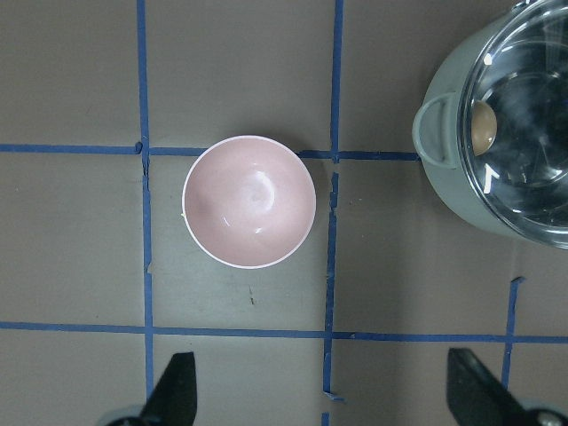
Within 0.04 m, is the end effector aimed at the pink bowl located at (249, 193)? no
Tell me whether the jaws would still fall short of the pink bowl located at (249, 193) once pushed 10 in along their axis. yes
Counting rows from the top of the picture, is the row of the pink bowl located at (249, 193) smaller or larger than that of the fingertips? The row number is smaller for the pink bowl located at (249, 193).
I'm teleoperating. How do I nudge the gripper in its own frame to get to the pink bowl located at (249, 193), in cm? The gripper should go 5.8 cm left, 4.7 cm up and 35.6 cm forward.
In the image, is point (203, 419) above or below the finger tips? Point (203, 419) appears below the finger tips in the image.
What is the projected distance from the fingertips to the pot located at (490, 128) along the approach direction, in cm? About 28.6 cm, forward only.
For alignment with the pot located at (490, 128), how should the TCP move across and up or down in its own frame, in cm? The alignment correction needed for the pot located at (490, 128) in gripper coordinates is 20.3 cm right and 11.9 cm up.
